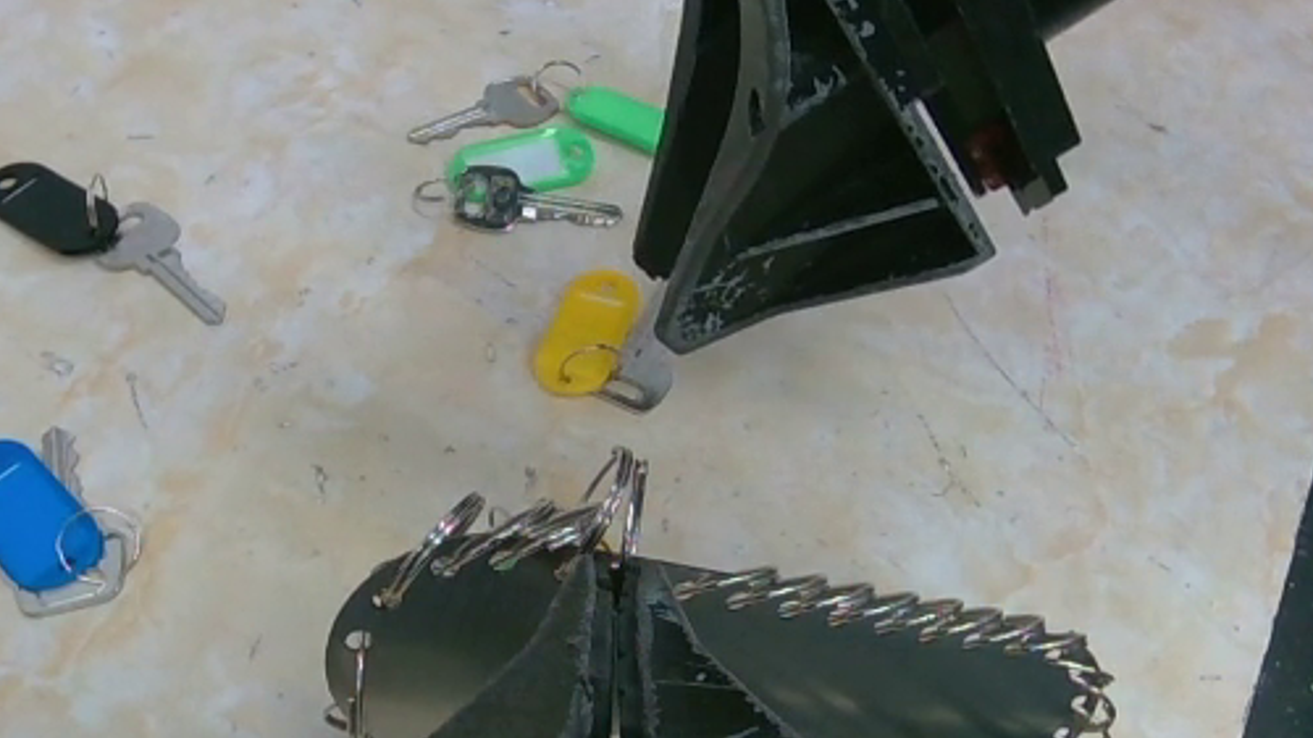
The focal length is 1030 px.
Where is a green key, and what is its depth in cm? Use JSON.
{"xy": [552, 158], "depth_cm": 33.5}
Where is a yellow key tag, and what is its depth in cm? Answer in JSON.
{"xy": [581, 350], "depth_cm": 29.6}
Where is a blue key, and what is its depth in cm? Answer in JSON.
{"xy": [3, 492], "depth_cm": 24.8}
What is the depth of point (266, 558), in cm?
25.1
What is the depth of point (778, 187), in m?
0.211
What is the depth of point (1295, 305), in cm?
34.3
